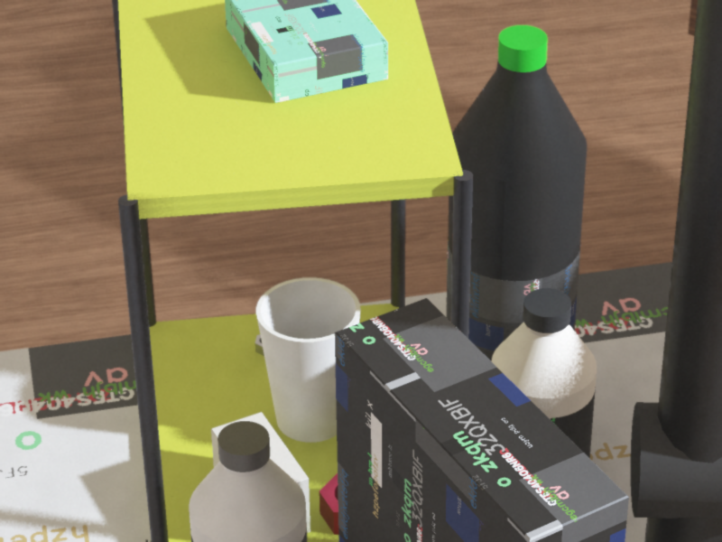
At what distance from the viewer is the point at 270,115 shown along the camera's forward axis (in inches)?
47.36

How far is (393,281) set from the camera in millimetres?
1535

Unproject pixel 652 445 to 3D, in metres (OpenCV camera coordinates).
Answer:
(0.157, 0.094, 1.114)

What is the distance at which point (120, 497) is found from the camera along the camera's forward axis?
1405mm

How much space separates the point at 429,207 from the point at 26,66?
0.773m

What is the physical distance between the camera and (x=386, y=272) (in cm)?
295.8

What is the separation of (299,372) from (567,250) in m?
0.197

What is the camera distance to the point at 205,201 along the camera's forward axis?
114.2 centimetres

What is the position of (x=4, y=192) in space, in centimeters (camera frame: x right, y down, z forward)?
(-54.0, -11.8, 312.6)

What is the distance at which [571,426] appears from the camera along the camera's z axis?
132.6 centimetres

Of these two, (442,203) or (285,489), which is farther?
(442,203)

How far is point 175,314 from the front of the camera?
2884 millimetres

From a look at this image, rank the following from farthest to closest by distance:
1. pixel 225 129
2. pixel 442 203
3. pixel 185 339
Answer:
1. pixel 442 203
2. pixel 185 339
3. pixel 225 129

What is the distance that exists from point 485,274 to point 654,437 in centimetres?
25.5

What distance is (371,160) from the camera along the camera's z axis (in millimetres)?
1165

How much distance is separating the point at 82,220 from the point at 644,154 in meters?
0.868

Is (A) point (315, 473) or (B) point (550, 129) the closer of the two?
(B) point (550, 129)

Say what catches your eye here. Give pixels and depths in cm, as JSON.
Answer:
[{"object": "box", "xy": [308, 44], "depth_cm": 121.5}]
